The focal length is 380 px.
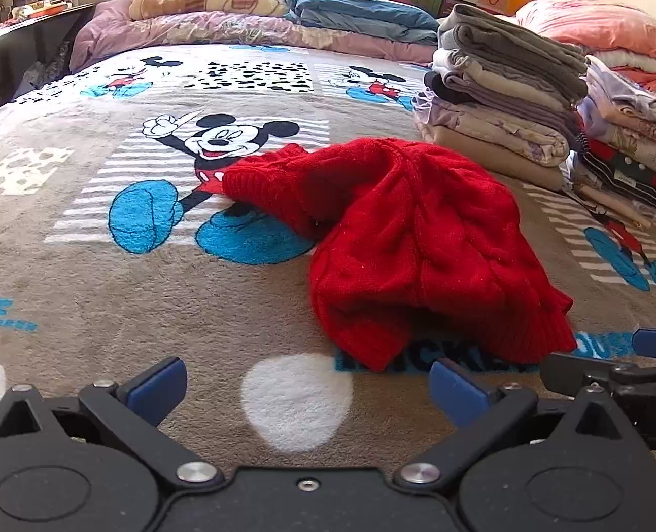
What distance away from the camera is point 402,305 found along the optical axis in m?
0.263

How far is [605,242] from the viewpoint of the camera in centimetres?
44.5

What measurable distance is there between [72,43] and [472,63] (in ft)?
5.548

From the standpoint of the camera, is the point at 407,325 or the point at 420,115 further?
the point at 420,115

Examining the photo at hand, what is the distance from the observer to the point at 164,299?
0.876ft

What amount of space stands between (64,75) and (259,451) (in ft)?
5.338

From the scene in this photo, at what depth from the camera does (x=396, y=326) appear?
0.258 m

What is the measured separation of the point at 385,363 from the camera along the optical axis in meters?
0.245

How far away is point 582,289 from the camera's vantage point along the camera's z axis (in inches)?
13.98

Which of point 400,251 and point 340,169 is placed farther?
point 340,169

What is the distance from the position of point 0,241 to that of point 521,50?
0.717 metres

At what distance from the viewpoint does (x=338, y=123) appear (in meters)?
0.572

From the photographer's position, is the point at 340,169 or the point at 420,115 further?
the point at 420,115

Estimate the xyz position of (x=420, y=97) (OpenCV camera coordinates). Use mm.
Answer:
(159, -286, 586)

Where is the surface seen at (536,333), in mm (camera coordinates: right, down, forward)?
(169, 53, 270)

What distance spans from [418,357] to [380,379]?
0.036 meters

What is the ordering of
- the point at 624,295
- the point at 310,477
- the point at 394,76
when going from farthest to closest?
the point at 394,76 → the point at 624,295 → the point at 310,477

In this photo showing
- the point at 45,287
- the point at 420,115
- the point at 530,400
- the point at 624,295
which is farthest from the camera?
the point at 420,115

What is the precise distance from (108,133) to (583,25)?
1.184 meters

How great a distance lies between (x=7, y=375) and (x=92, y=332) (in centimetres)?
7.8

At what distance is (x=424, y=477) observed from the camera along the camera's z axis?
5.8cm

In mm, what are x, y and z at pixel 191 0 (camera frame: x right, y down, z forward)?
(-482, -976, 1063)

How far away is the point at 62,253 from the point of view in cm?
28.6
